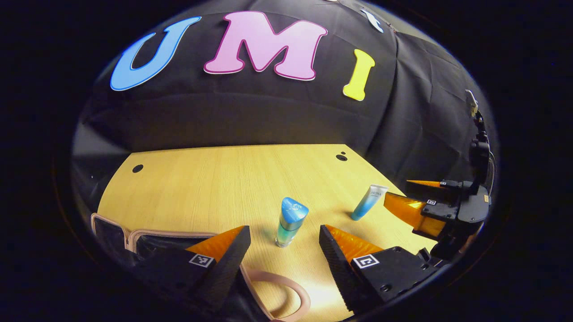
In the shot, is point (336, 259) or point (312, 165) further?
point (312, 165)

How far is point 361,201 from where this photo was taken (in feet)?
1.00

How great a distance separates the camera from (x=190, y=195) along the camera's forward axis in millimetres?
304

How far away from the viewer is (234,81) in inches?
13.48

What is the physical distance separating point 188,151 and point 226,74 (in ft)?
1.16

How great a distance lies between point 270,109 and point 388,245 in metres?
0.59

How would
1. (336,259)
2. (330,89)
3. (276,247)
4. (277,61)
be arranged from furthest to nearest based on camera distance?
(330,89)
(277,61)
(276,247)
(336,259)

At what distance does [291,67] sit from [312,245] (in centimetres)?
54.3

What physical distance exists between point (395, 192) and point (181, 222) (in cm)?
69.5

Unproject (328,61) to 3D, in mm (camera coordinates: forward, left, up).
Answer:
(364, -133, 398)

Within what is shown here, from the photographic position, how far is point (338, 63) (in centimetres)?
37.4

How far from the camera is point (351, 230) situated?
0.963ft

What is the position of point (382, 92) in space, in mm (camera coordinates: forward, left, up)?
(540, -474, 414)

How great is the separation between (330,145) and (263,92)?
0.44 meters

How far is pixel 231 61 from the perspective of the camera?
28.3 centimetres

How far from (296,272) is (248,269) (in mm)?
87

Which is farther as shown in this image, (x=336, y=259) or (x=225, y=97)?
(x=225, y=97)

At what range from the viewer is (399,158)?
0.69 metres

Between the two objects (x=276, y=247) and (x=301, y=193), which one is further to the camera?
(x=301, y=193)

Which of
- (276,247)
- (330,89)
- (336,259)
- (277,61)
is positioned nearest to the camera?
(336,259)

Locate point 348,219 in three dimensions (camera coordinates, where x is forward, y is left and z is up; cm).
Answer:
(32.7, -15.3, -16.3)

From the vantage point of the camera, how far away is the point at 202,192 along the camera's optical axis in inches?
12.79

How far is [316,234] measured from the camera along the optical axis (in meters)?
0.28
